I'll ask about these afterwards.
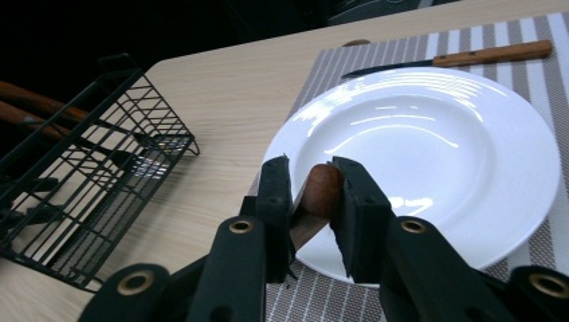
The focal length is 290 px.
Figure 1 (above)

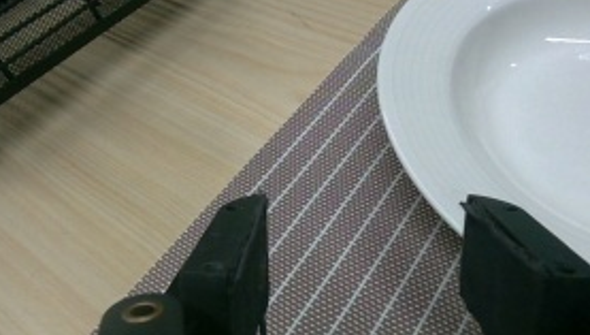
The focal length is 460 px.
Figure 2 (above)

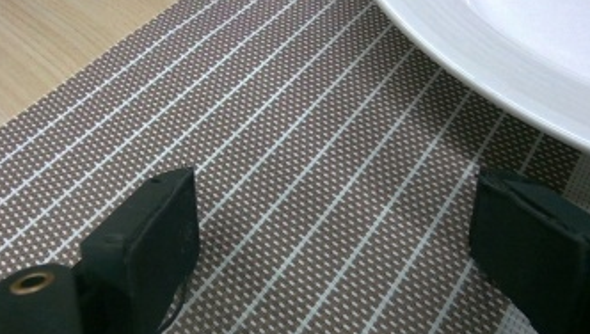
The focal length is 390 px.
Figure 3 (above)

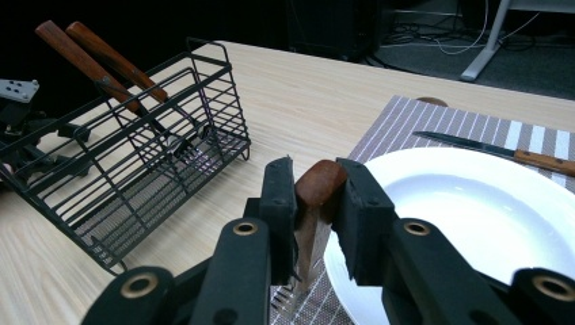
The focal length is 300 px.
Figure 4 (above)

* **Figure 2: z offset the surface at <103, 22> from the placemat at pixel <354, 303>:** 83 mm.
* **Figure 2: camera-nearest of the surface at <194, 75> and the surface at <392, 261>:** The surface at <392, 261>.
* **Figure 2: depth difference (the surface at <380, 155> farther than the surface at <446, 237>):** 31 mm.
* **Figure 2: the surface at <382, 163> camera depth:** 207 mm.
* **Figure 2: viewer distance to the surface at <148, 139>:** 236 mm.
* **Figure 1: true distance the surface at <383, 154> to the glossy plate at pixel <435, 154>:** 43 mm.
